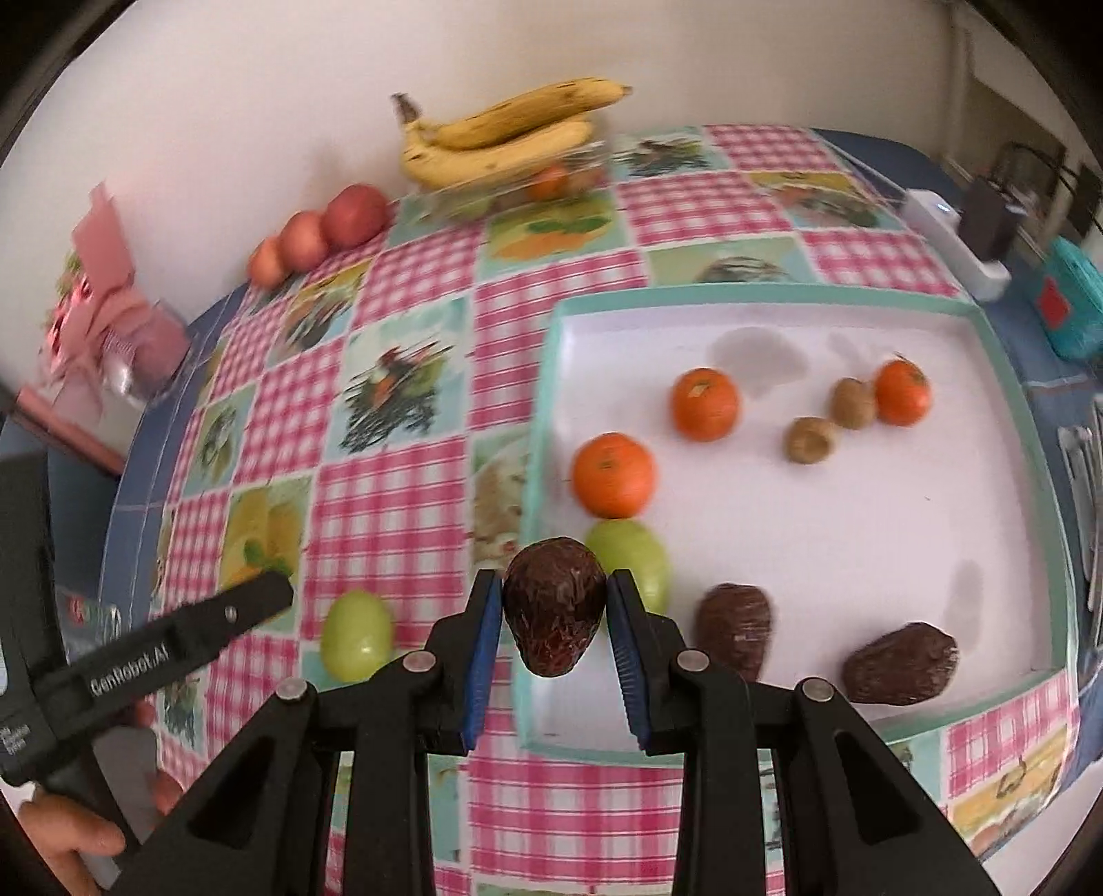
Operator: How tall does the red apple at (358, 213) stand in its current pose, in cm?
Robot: approx. 5.5 centimetres
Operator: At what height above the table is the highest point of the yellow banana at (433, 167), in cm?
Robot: approx. 8.6 centimetres
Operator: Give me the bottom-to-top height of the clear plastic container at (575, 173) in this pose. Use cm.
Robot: approx. 4.3 centimetres
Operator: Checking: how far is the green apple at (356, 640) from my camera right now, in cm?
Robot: approx. 18.6 centimetres
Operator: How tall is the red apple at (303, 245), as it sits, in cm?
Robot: approx. 5.9 centimetres
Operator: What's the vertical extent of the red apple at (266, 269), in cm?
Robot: approx. 5.0 centimetres
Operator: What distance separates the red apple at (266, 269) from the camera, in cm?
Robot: approx. 41.4 centimetres
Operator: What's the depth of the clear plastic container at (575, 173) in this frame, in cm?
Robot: approx. 30.0 centimetres
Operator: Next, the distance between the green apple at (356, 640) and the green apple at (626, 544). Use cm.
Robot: approx. 14.1 centimetres
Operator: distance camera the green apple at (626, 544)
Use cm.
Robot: approx. 16.4 centimetres
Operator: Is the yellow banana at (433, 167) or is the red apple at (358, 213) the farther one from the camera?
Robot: the red apple
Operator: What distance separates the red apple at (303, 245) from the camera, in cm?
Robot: approx. 39.1 centimetres
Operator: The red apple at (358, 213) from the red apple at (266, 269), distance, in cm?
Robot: approx. 16.6 centimetres
